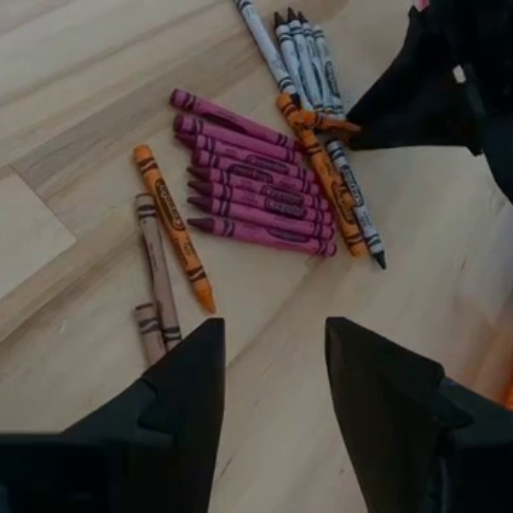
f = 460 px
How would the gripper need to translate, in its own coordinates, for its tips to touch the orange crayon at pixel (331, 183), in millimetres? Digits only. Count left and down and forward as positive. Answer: (-47, -3, 190)
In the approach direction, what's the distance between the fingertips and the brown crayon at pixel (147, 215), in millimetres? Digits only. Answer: 125
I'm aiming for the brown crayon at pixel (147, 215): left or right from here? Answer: left
